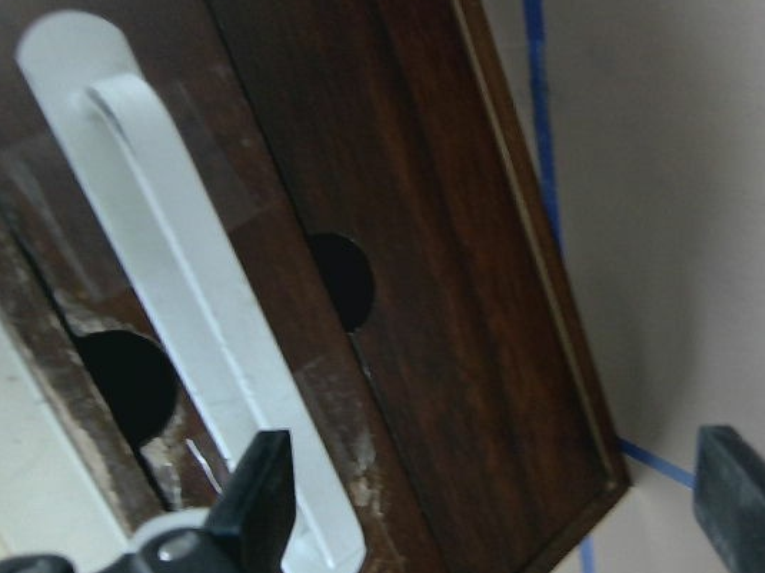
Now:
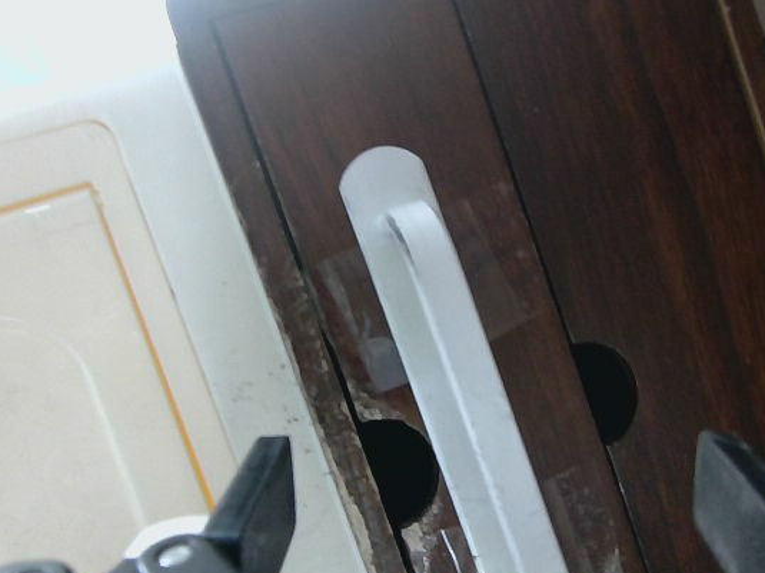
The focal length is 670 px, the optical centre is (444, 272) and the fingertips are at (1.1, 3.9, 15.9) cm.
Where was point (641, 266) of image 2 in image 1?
[367, 155]
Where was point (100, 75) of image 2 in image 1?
out of view
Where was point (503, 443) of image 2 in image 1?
[249, 331]
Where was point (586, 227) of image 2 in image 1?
[312, 116]
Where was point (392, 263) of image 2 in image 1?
[97, 149]
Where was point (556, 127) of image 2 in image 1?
[273, 8]
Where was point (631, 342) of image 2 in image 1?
[364, 230]
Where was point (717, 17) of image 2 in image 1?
out of view
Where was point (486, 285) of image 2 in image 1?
[212, 175]
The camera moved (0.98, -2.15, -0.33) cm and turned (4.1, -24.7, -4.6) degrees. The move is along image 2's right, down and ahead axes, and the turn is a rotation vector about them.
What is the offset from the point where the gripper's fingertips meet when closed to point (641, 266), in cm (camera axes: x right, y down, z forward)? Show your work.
In image 1: (367, 155)
Lens distortion: small
Corrected for the turn = (367, 155) rotated by (-4.1, 24.7, 4.6) degrees = (671, 206)
Parallax in y = 206 - 266 = -60 px
Pixels from centre = 206 - 272 = -66 px
Depth = (focal length * move down - pixels from centre * move ahead) / parallax = (670 * (-2.15) - (-66) * (-0.33)) / (-60) = (-1440.5 - 21.78) / (-60) = -1462.28 / (-60) = 24.4 cm
Right of the camera = (x - centre x) * depth / focal length = (641 - 444) * 24.4 / 670 = 7.2 cm
Down from the camera = (y - centre y) * depth / focal length = (266 - 272) * 24.4 / 670 = -0.2 cm
Offset = (right, down, depth) - fingertips = (7.2, -0.2, 24.4) - (1.1, 3.9, 15.9) = (6.1, -4.1, 8.5) cm
Would the fingertips close on that exact spot? no
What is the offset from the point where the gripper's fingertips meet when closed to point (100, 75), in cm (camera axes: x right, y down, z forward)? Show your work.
In image 1: out of view, so can't triangulate
Depth by eye ≈ 21.8 cm
Right of the camera = (x - centre x) * depth / focal length = (100 - 444) * 21.8 / 670 = -11.2 cm
Down from the camera = (y - centre y) * depth / focal length = (75 - 272) * 21.8 / 670 = -6.4 cm
Offset = (right, down, depth) - fingertips = (-11.2, -6.4, 21.8) - (1.1, 3.9, 15.9) = (-12.3, -10.3, 5.9) cm
Would the fingertips close on that exact spot? no
